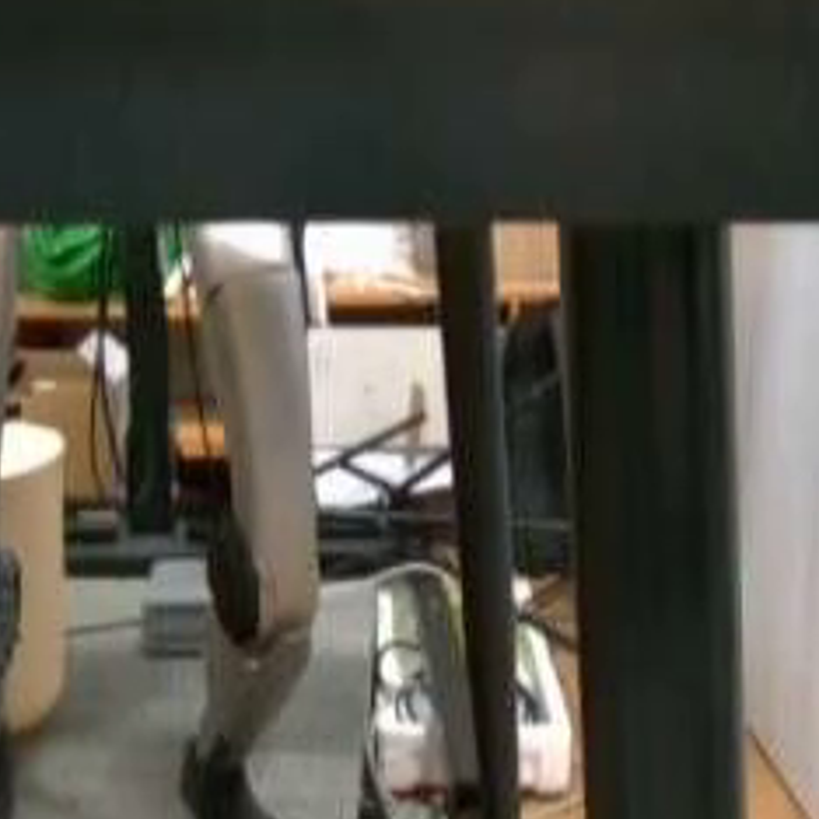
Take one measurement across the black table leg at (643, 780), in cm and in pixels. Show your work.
True span ≈ 4.3 cm
Edge pixels: (591, 782), (741, 777)
Span in pixels = sqrt((741 - 591)^2 + (782 - 777)^2) = 150 px
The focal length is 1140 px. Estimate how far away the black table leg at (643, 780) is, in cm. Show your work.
Depth = focal length * true span / span in pixels = 1140 * 4.3 / 150 = 32.7 cm
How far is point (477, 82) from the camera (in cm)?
21.4
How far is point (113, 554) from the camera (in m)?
1.966
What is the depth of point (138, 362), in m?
1.891
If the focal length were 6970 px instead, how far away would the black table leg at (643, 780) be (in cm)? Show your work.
Depth = focal length * true span / span in pixels = 6970 * 4.3 / 150 = 199.8 cm
